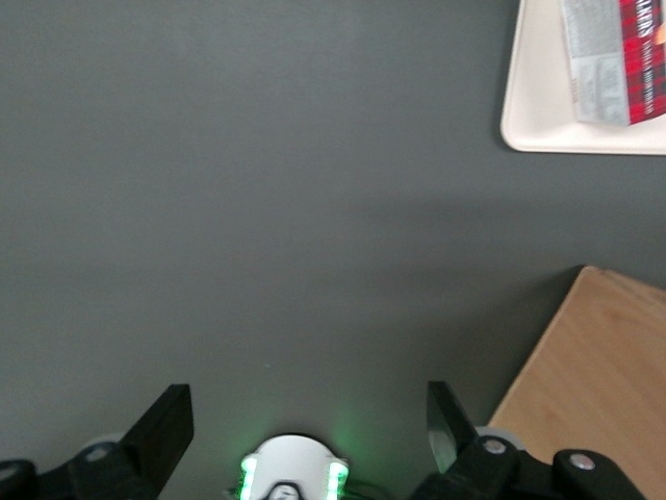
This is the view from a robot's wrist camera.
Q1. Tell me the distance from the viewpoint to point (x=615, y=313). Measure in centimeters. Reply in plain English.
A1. The depth of point (x=615, y=313) is 48.3 centimeters.

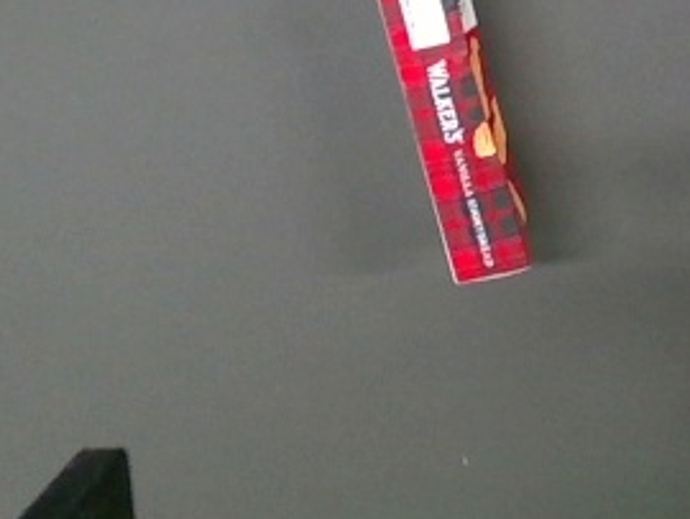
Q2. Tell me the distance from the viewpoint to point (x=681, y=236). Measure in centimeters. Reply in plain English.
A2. The depth of point (x=681, y=236) is 60.4 centimeters.

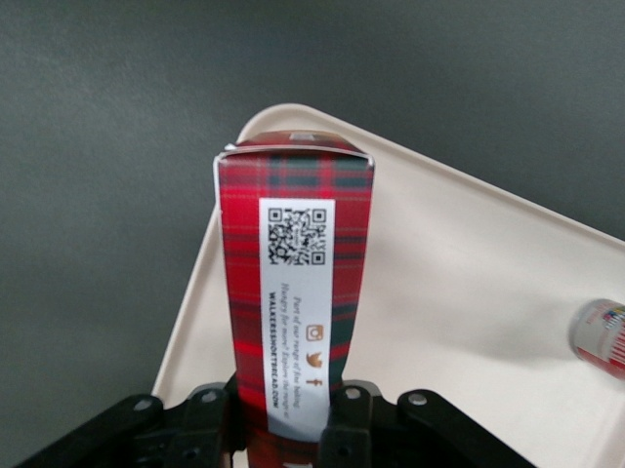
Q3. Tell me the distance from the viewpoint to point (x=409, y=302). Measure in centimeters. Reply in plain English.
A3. The depth of point (x=409, y=302) is 26.7 centimeters.

